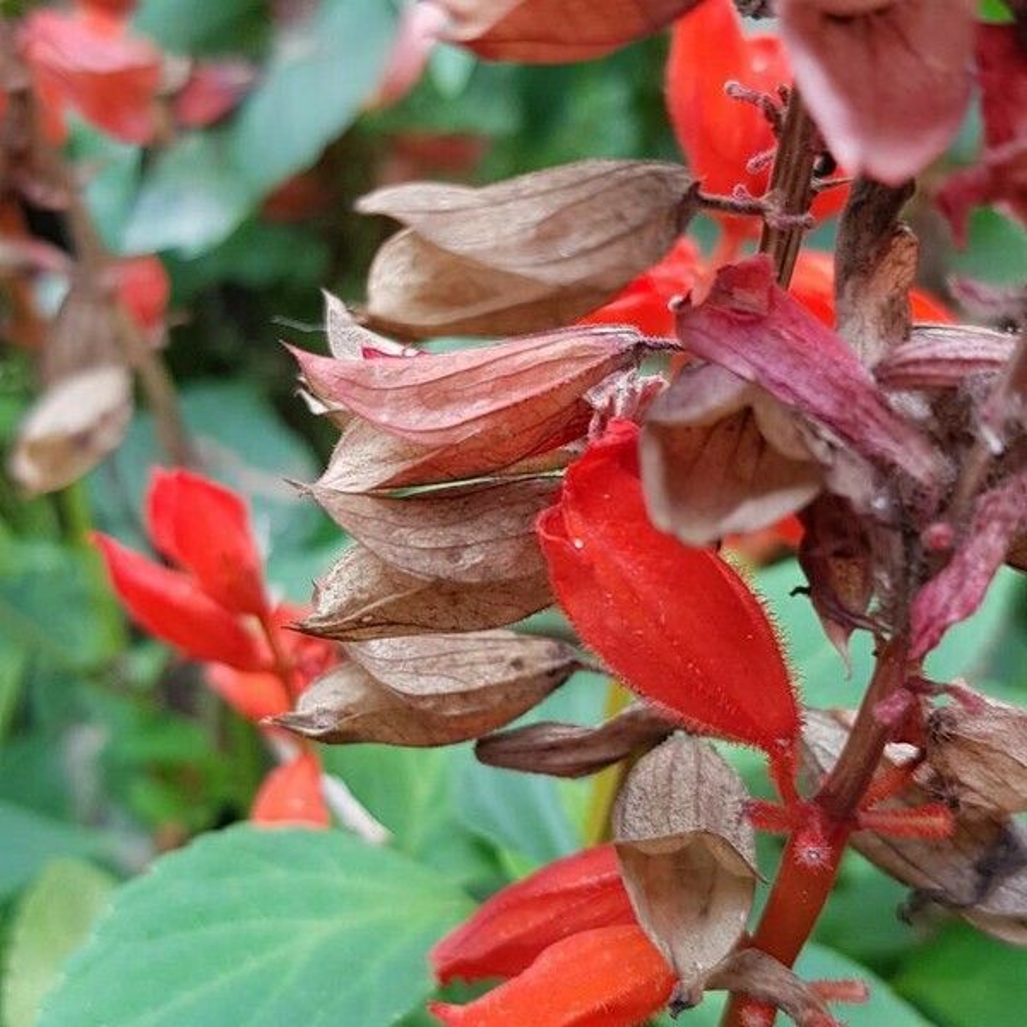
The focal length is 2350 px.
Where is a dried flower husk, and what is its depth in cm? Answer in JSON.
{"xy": [522, 247], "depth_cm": 13.6}
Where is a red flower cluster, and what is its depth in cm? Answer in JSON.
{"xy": [225, 618], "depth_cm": 18.3}
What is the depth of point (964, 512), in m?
0.120
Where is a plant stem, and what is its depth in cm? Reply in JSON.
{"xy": [837, 827], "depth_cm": 13.4}
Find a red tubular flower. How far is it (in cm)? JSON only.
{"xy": [664, 606], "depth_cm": 12.8}
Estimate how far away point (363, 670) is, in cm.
14.9
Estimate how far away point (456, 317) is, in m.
0.140
